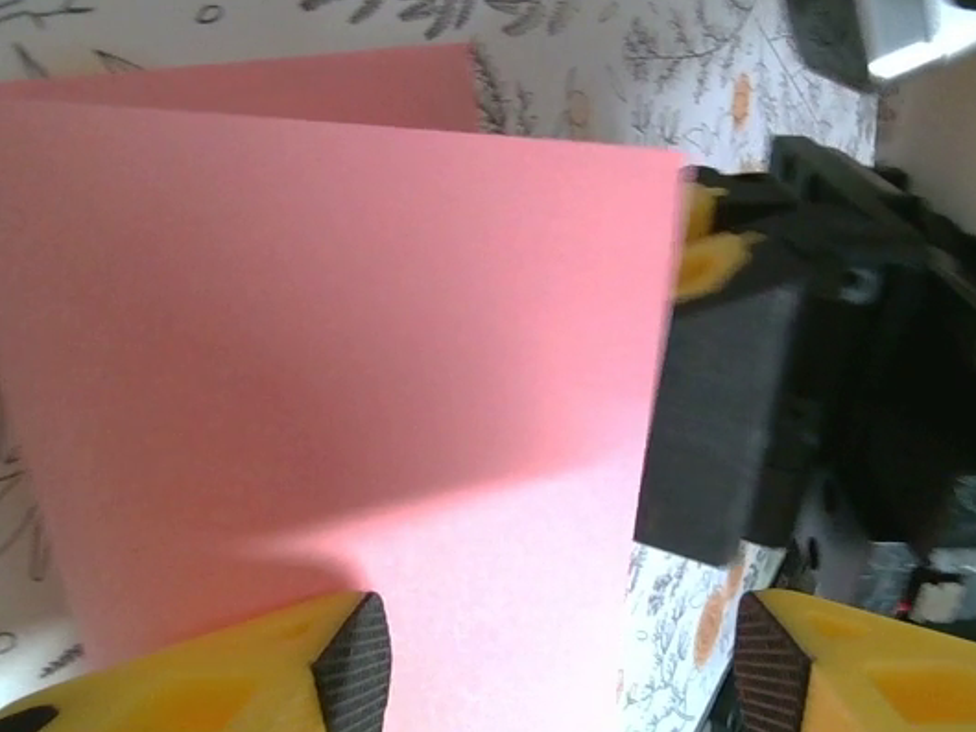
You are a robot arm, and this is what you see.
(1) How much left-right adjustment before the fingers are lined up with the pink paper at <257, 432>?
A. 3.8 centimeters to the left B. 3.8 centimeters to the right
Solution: A. 3.8 centimeters to the left
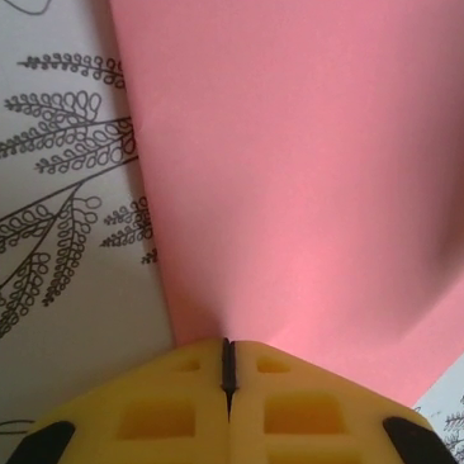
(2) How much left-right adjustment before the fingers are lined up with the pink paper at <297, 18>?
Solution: 1.2 centimeters to the right
